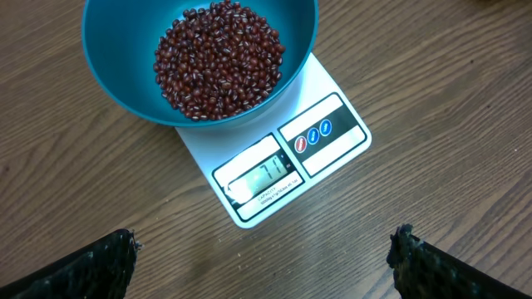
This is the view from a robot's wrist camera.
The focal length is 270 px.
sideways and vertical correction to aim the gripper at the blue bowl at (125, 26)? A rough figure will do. About 117 mm left and 67 mm up.
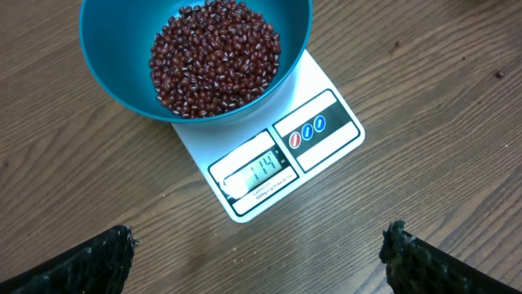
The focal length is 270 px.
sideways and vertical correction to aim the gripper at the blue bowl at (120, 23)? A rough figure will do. About 118 mm left and 69 mm up.
